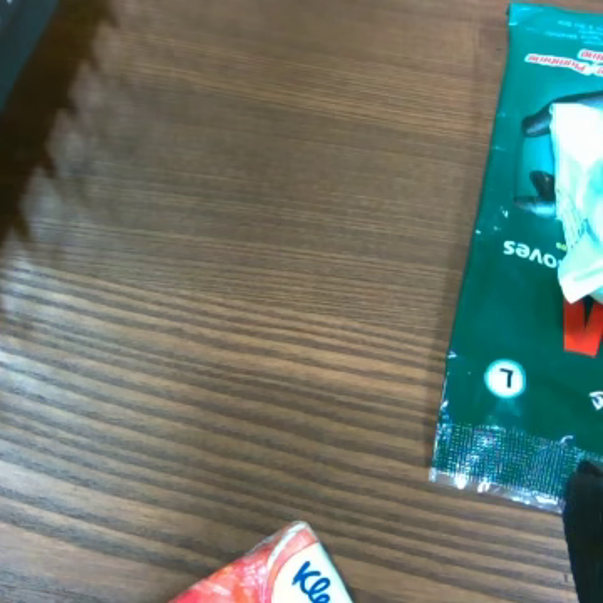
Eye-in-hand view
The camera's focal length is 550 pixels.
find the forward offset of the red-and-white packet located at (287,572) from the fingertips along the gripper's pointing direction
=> 0.048 metres
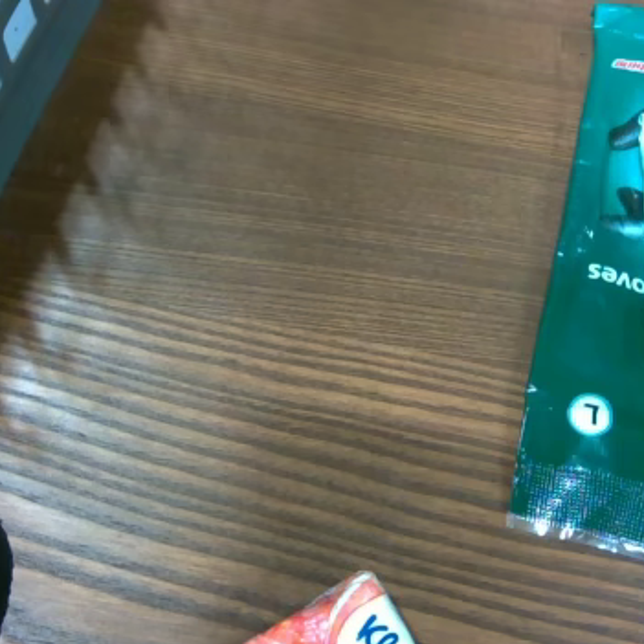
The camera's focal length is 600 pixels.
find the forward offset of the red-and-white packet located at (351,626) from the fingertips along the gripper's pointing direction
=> 0.048 metres
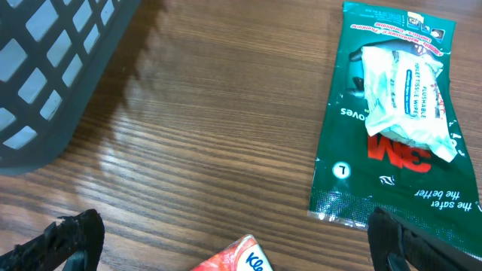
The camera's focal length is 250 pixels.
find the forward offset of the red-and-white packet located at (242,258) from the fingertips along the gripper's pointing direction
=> 0.046 metres
